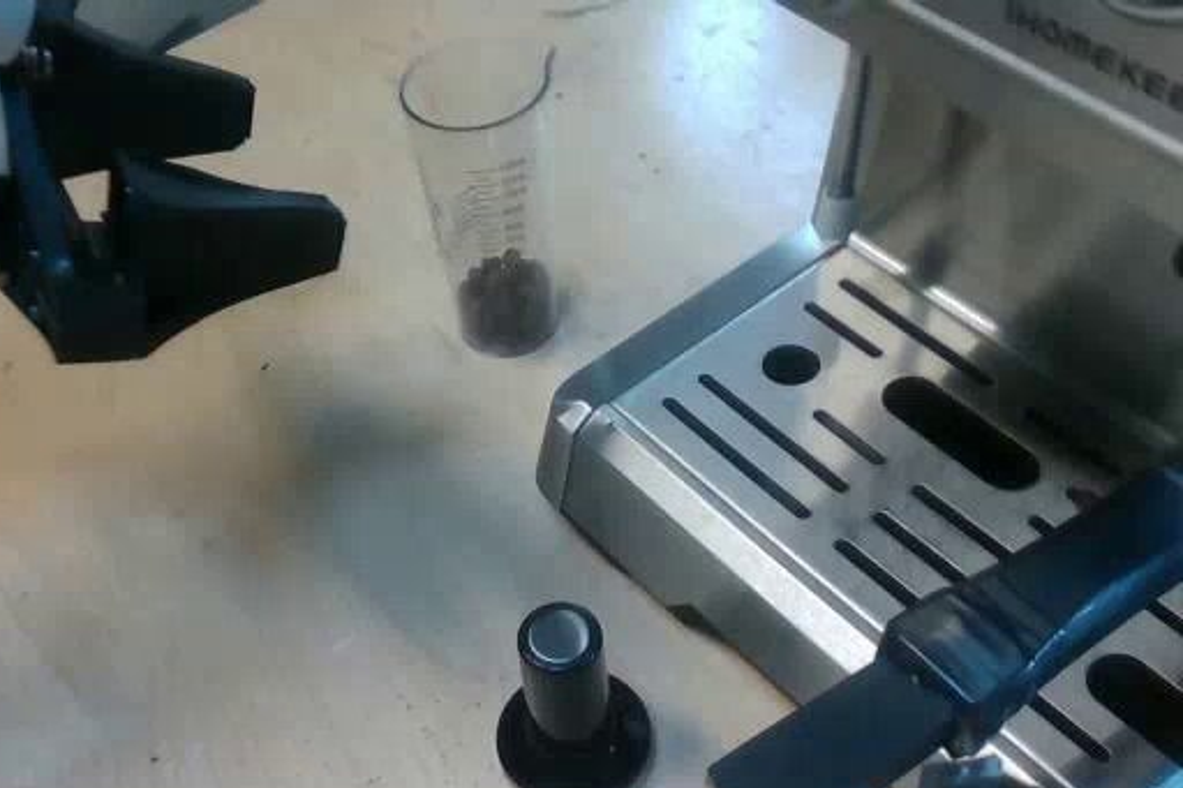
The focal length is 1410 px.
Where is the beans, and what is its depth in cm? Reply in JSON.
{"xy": [507, 301], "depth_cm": 54.3}
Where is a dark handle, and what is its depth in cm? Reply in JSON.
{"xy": [906, 717], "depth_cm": 27.9}
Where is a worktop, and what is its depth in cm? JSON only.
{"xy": [167, 694], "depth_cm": 49.7}
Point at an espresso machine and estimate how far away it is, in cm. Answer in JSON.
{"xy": [629, 417], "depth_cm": 46.6}
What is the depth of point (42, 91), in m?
0.44
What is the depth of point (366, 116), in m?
0.67
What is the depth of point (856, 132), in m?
0.44
